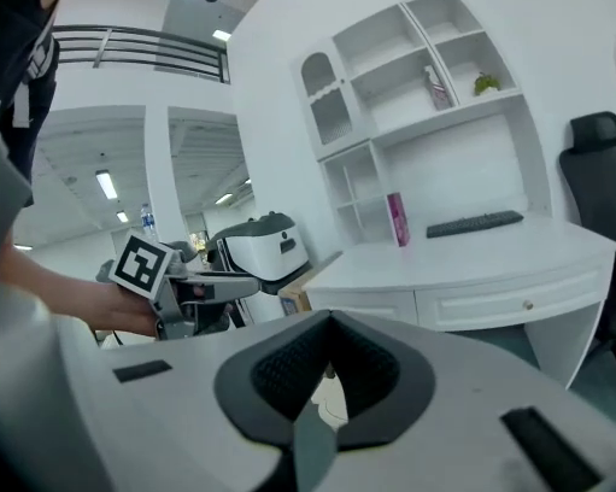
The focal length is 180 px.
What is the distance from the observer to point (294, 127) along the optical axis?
1331 millimetres

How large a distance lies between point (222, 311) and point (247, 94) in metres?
2.31

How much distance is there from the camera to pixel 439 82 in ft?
1.62

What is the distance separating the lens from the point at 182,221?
152.8 centimetres

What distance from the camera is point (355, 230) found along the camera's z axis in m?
1.11

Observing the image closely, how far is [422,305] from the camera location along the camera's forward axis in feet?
1.50

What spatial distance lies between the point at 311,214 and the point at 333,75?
1030mm

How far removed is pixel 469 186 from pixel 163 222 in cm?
228.0

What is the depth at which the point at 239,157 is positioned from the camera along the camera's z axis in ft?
12.21

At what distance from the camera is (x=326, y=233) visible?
1.48 meters

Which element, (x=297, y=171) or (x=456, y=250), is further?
(x=297, y=171)

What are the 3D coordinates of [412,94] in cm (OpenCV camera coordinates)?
(58.1, -84.5, 70.5)

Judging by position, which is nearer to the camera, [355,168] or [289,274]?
[355,168]

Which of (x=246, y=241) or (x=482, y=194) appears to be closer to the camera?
(x=482, y=194)

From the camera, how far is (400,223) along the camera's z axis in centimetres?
77.3

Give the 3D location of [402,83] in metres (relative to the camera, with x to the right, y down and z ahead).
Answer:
(0.522, -0.916, 0.701)

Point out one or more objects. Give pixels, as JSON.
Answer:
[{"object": "bin", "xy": [330, 394]}]

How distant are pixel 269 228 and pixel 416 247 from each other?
2.984 ft
